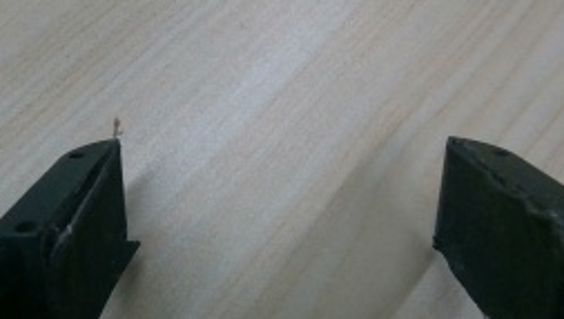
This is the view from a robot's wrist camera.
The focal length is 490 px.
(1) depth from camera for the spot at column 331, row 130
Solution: About 12.1cm.
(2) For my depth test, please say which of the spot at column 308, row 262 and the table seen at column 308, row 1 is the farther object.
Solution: The table seen at column 308, row 1 is further.
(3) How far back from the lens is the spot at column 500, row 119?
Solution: The depth is 12.8cm.
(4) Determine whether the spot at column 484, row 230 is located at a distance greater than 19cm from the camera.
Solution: No.
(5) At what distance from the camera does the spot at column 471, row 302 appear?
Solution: It's about 11.1cm away.
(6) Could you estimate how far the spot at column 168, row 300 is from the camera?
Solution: I'd say 10.3cm.
